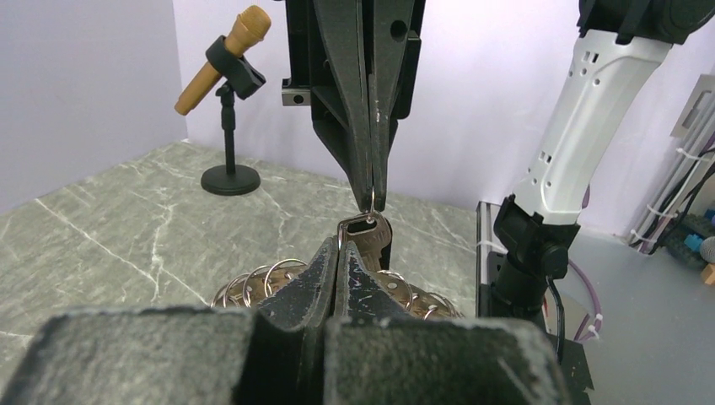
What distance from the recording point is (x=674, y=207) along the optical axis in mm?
629

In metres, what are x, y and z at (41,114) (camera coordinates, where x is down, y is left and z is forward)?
(-0.142, 0.496, 0.567)

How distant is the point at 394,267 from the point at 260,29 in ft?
1.38

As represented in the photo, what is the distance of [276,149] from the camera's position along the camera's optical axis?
2.777ft

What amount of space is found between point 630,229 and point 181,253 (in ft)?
2.62

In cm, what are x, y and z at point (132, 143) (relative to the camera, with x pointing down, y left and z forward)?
(-12.6, 46.3, 74.7)

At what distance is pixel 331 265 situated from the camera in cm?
11.3

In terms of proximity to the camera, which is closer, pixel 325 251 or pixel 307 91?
pixel 325 251

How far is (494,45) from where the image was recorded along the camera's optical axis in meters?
0.63

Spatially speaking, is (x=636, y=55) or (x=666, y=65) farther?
(x=666, y=65)

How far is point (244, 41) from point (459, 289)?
1.644ft

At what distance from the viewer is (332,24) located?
16.0 centimetres

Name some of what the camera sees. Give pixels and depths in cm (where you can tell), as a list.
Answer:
- black stand (223, 59): 58.5 cm
- metal key (377, 245): 17.1 cm
- keyring (270, 283)

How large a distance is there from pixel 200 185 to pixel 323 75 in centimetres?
57.5

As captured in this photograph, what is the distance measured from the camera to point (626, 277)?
590mm

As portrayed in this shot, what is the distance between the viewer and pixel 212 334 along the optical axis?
0.03 metres

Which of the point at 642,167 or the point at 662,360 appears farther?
the point at 642,167

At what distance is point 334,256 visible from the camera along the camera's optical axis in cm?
12.1
